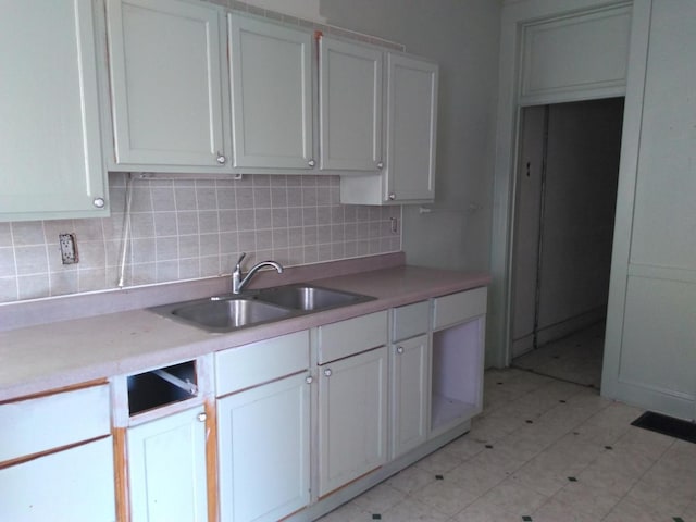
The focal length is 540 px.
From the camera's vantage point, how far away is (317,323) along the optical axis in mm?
2094

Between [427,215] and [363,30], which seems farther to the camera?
[427,215]

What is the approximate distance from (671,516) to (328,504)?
1.49 m

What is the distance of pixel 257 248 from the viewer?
8.52ft

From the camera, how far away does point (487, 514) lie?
7.62 ft

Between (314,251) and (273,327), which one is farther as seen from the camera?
(314,251)

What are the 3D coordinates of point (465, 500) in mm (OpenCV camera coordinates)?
(535, 1087, 2428)

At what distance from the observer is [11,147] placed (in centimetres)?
159

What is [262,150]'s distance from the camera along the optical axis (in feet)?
7.21

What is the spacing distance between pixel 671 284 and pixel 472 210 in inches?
52.1

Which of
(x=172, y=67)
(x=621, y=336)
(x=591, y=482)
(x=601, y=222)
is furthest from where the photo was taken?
(x=601, y=222)

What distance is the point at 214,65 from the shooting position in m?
2.01

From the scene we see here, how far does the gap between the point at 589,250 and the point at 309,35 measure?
3988mm

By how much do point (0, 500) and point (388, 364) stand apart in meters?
1.54

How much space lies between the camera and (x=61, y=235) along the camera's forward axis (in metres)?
1.98

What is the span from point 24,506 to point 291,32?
192cm

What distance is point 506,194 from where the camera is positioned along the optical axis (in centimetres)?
396

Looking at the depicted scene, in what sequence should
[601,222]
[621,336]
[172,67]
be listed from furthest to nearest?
[601,222] > [621,336] > [172,67]

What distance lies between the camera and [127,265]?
2.16 meters

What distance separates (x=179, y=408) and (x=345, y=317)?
0.76m

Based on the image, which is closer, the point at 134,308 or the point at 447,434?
the point at 134,308

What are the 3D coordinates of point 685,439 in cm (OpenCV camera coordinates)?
(190, 101, 302)

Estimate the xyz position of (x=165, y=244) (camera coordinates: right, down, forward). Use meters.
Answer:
(-0.77, -0.07, 2.27)
